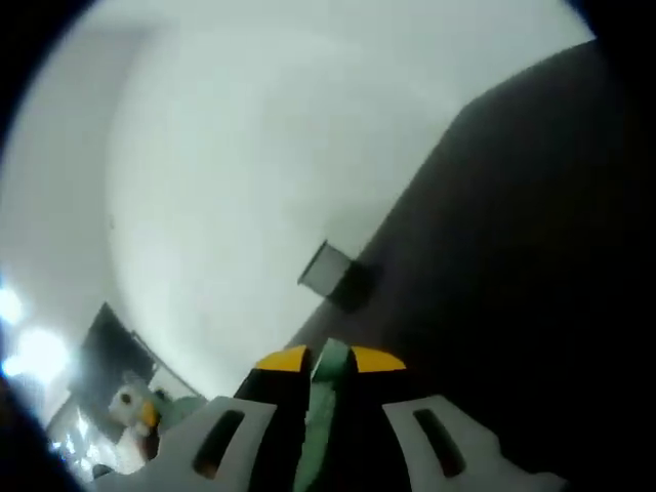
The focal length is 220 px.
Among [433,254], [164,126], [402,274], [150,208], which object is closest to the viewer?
[433,254]

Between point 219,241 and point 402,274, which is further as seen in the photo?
point 219,241

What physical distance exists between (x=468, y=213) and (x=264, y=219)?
24.14 inches

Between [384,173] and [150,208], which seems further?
[150,208]

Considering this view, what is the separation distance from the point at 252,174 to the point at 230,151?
122 mm

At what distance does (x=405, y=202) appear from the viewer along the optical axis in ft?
1.503

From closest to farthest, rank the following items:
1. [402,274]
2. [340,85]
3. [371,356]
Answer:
[371,356], [402,274], [340,85]

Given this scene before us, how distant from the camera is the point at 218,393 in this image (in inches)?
64.11

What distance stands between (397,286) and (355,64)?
22.41 inches

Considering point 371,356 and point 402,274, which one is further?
point 402,274

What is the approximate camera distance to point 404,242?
0.312m

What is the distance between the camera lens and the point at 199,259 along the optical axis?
84.0 centimetres

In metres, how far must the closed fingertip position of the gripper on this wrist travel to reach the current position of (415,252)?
0.160

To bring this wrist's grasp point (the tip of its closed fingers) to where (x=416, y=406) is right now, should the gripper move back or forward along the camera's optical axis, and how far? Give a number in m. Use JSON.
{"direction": "back", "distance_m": 0.077}

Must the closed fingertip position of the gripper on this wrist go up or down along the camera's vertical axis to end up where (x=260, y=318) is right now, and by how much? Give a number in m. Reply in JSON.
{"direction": "down", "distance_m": 0.252}

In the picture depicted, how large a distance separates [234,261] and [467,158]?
804 mm

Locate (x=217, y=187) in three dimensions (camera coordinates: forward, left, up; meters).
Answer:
(0.669, 0.387, 0.215)

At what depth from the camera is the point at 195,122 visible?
1.911 feet

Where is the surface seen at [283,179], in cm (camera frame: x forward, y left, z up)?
(61.0, 13.3, 20.2)

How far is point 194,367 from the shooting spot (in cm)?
148.6

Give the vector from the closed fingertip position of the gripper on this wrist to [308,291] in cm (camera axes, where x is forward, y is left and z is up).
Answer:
(63.0, 8.3, -9.9)

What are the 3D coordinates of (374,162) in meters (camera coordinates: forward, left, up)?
(0.535, -0.123, 0.227)

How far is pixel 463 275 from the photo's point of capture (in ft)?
0.442

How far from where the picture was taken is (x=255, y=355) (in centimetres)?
103.9

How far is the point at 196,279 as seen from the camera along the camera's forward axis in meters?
0.904

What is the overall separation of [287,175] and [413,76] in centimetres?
46.3

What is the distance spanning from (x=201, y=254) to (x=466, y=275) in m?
0.948
